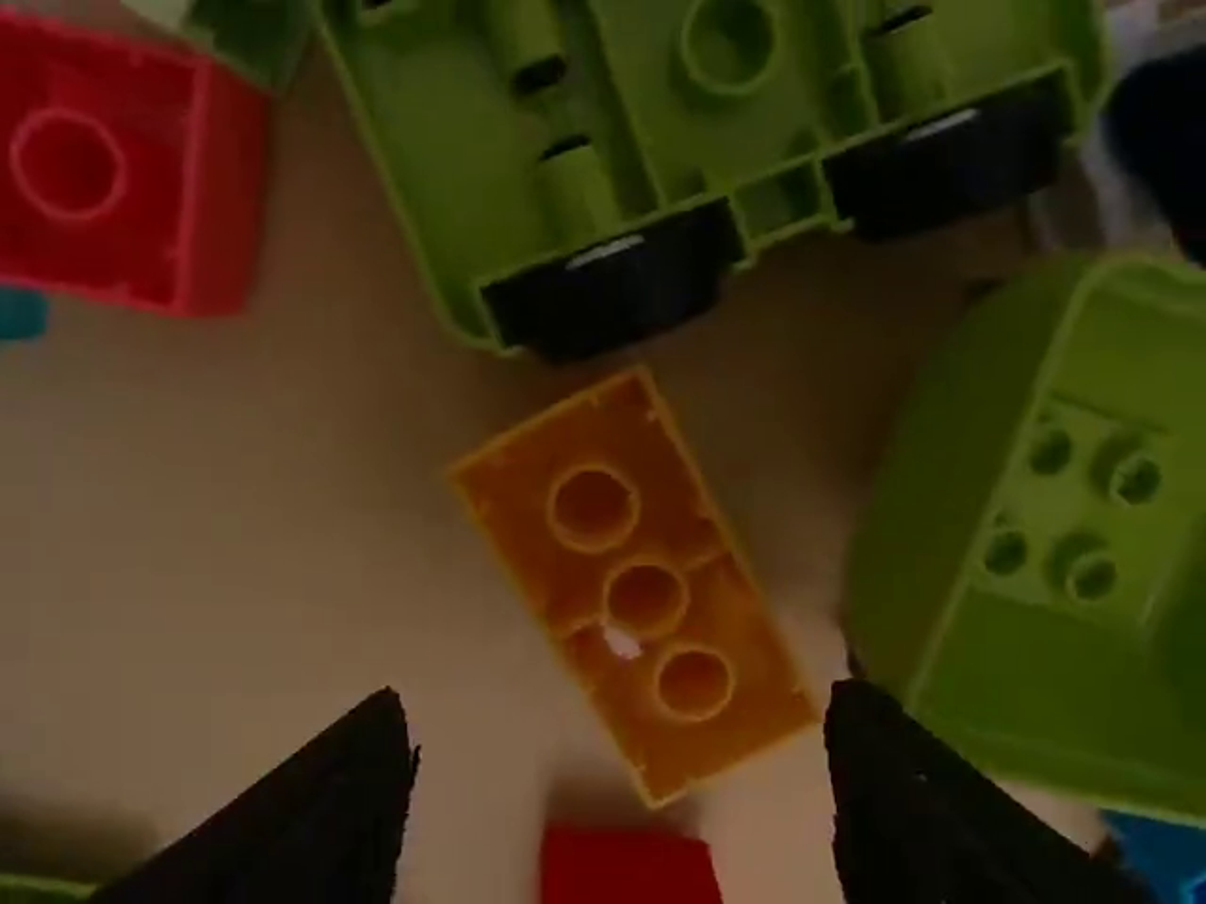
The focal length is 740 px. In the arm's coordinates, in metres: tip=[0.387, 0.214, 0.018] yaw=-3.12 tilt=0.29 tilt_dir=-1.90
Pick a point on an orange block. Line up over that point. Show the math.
Orange block: at (647, 650)
Where the gripper would land: (609, 656)
Offset right in the picture ≈ 0.006 m
Offset up in the picture ≈ 0.001 m
Picture right, in the arm's axes = (cos(yaw), sin(yaw)) = (cos(-3.12), sin(-3.12)) = (-1.000, -0.022)
Picture up, in the arm's axes = (-sin(yaw), cos(yaw)) = (0.022, -1.000)
Move = offset right * picture right + offset up * picture up = 0.006 * (-1.000, -0.022) + 0.001 * (0.022, -1.000) = (-0.006, -0.001) m
Target = tip + move = (0.387, 0.214) + (-0.006, -0.001) = (0.381, 0.213) m
Length of the move = sqrt((-0.006)^2 + (-0.001)^2) = 0.006 m
Lined up before the move (within 0.02 m)? 0.006 < 0.02, so yes
